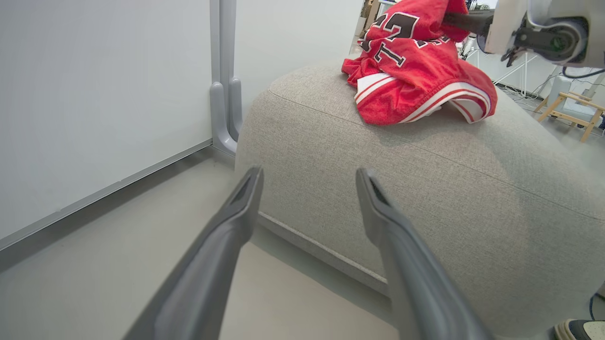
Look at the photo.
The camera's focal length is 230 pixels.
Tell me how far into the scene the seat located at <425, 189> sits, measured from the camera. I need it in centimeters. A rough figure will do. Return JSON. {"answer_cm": 28}
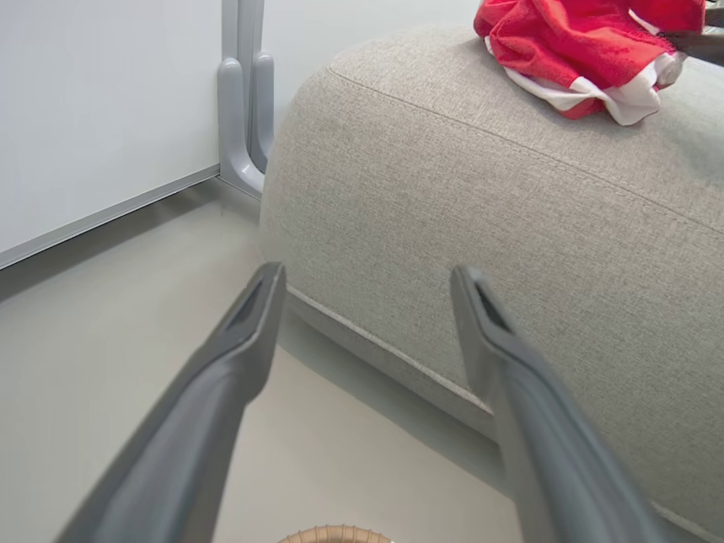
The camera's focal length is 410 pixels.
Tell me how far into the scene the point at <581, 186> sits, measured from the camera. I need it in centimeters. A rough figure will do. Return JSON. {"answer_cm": 27}
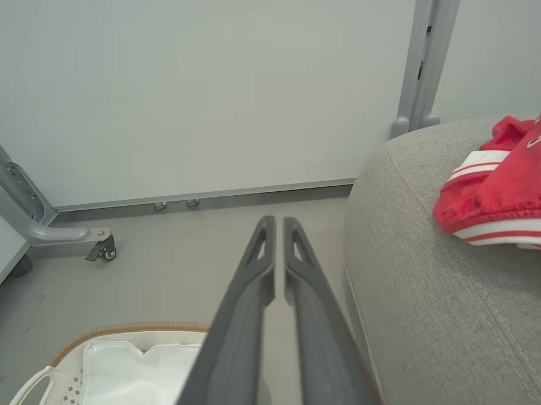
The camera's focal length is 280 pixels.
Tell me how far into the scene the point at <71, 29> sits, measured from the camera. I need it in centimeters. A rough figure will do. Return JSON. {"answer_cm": 49}
